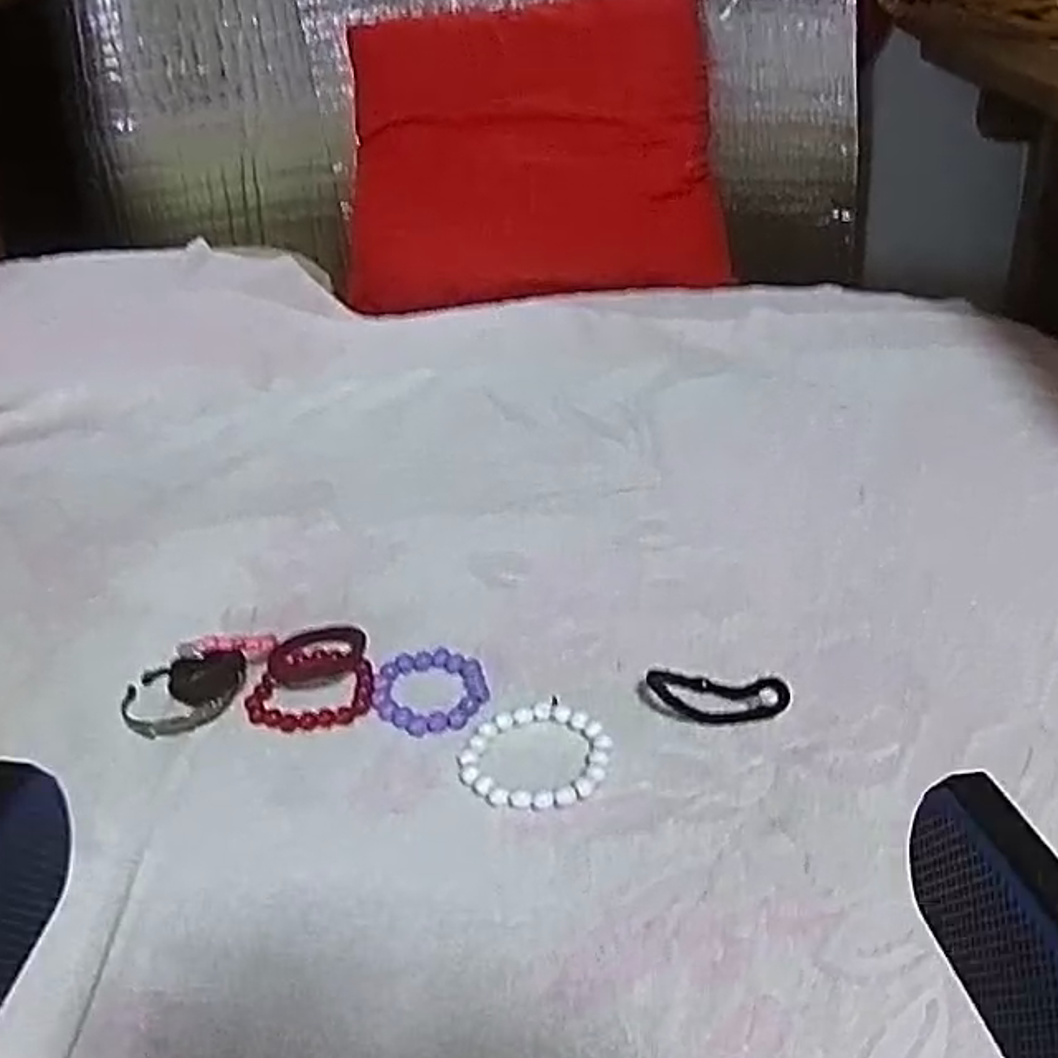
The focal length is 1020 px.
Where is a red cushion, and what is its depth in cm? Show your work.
Position in the image: (533, 149)
Edge pixels: (356, 162), (709, 133)
Span in the image = √((709 - 356)² + (162 - 133)²) = 354 px
Real span ≈ 38.9 cm
Distance from the camera = focal length · real span / span in the image = 1020 · 38.9 / 354 = 112.1 cm
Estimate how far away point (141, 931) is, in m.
0.374
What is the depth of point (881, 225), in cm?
119.4
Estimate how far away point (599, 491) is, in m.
0.624
